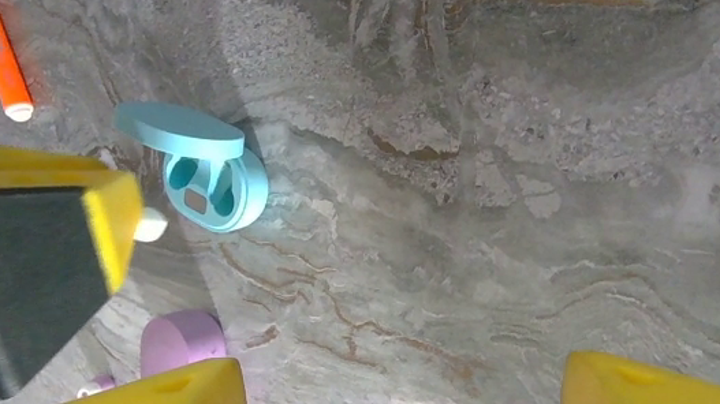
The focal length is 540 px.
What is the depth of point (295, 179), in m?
0.23
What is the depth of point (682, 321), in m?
0.15
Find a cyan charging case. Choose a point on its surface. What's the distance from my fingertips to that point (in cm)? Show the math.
Where the fingertips would meet: at (404, 379), depth ~ 9.3 cm
Cyan charging case: at (215, 180), depth ~ 23.8 cm
Ahead = object depth - fingertip depth = 23.8 - 9.3 = 14.5 cm
Right of the fingertips ~ -8.3 cm
Down from the fingertips ~ -3.4 cm
Straight-line distance = sqrt(ahead**2 + right**2 + down**2) = sqrt(14.5**2 + (-8.3)**2 + (-3.4)**2) = 17.0 cm
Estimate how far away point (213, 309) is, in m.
0.27
